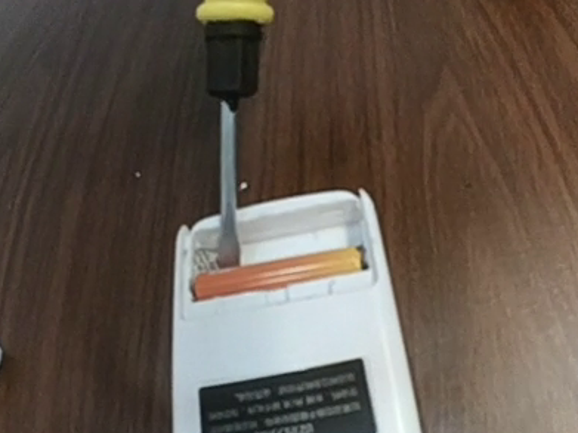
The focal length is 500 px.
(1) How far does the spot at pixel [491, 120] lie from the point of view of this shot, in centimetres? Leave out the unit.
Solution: 15.1
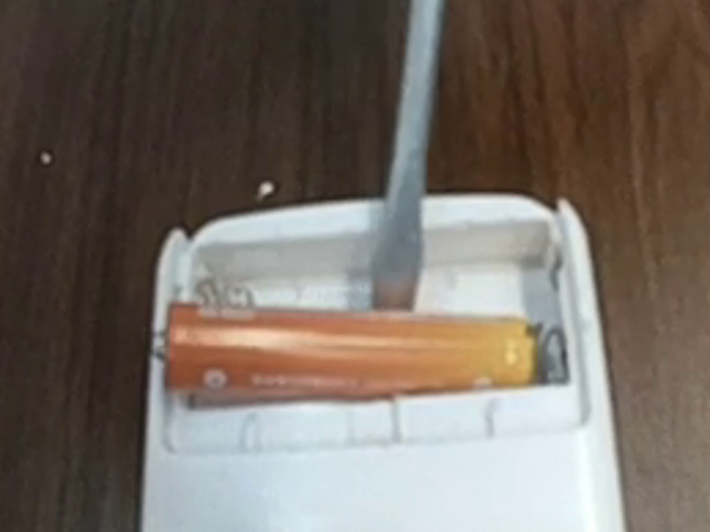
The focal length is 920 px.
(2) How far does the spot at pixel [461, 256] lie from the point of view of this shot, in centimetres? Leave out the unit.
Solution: 11.8
